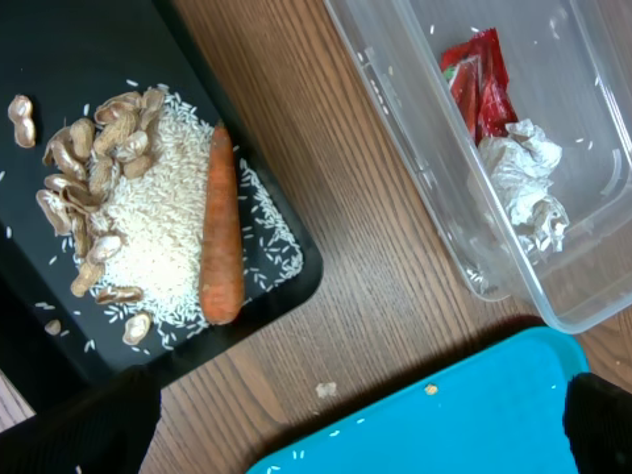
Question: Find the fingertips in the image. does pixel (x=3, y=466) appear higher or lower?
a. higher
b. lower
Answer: b

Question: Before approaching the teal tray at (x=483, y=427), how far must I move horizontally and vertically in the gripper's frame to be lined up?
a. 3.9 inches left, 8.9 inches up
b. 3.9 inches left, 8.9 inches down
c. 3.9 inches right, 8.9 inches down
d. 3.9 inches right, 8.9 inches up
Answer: c

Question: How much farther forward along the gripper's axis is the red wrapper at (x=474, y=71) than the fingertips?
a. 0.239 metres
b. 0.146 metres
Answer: a

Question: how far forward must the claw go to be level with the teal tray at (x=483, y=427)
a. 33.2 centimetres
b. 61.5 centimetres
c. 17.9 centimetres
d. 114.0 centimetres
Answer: c

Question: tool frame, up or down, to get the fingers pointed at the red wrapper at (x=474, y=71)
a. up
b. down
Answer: a

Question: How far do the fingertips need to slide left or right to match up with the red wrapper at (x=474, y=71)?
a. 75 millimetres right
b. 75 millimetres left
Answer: a

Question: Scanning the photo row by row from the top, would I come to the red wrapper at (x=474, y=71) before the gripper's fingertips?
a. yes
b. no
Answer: a

